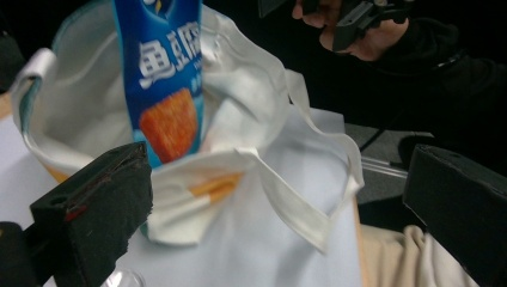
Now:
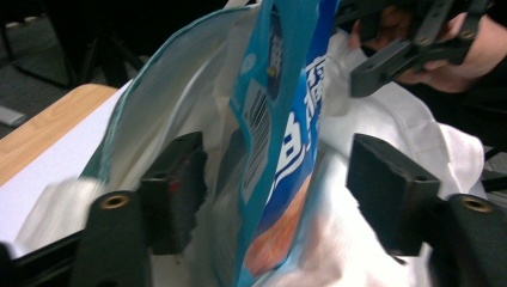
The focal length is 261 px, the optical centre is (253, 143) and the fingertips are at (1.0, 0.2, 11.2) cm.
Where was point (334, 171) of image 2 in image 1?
[224, 108]
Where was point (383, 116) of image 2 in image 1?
[261, 73]
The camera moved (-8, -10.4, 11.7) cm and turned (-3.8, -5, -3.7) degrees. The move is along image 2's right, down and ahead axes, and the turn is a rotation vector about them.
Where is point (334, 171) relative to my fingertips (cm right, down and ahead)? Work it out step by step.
Match in image 1: (224, 108)
Lens distortion: small
With the camera's turn undone = (224, 108) rotated by (3.8, 5, 3.7) degrees = (250, 89)
Shift in x = 250 - 334 = -84 px
Pixels from centre = 250 - 253 = -3 px
Depth = (focal length * move right - pixels from centre * move ahead) / shift = (261 * (-8) - (-3) * 11.7) / (-84) = (-2088 - (-35.1)) / (-84) = -2052.9 / (-84) = 24.4 cm
Right of the camera = (x - centre x) * depth / focal length = (334 - 253) * 24.4 / 261 = 7.6 cm
Down from the camera = (y - centre y) * depth / focal length = (171 - 143) * 24.4 / 261 = 2.6 cm
From the fingertips = (right, down, depth) - fingertips = (7.6, 2.6, 24.4) - (1.0, 0.2, 11.2) = (6.6, 2.4, 13.2) cm
Would closing now pinch that exact spot? no
